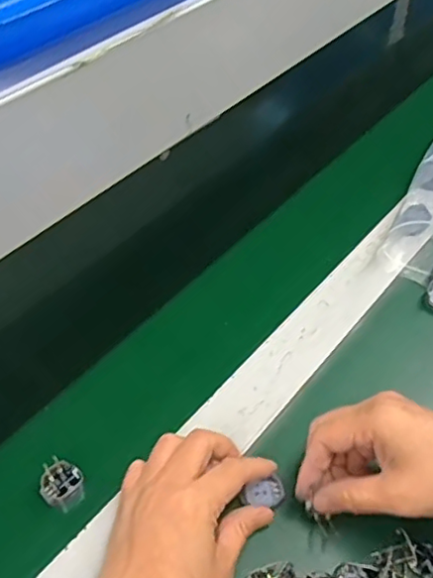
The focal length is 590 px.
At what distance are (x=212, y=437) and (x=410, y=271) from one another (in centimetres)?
27.1

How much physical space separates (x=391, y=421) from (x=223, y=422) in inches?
5.30

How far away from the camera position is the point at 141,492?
1.211ft

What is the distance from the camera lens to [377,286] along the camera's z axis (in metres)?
0.543

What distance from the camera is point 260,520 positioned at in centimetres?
39.0

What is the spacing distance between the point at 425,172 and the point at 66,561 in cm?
50.1

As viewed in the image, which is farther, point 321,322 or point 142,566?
point 321,322

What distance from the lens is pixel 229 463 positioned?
1.239 ft

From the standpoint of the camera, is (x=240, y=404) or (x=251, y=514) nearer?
(x=251, y=514)

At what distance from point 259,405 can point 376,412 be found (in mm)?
115

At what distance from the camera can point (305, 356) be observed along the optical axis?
0.494 m

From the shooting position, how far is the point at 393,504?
1.160ft

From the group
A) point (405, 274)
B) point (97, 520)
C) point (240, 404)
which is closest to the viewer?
point (97, 520)

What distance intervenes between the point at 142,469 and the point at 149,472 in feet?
0.035

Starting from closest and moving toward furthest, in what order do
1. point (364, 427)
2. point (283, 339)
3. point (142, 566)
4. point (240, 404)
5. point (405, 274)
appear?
point (142, 566), point (364, 427), point (240, 404), point (283, 339), point (405, 274)

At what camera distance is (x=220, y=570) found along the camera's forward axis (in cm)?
34.5

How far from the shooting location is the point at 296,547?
41.2cm

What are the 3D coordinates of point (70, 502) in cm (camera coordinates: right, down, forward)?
(-10.5, 15.3, 42.7)

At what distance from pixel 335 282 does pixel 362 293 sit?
0.085 ft

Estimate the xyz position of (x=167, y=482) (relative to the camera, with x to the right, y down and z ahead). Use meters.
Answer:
(-0.029, 0.115, 0.353)

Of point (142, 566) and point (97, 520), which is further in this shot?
point (97, 520)

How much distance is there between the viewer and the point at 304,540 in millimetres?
414

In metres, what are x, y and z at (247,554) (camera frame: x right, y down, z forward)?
(0.021, 0.181, 0.407)
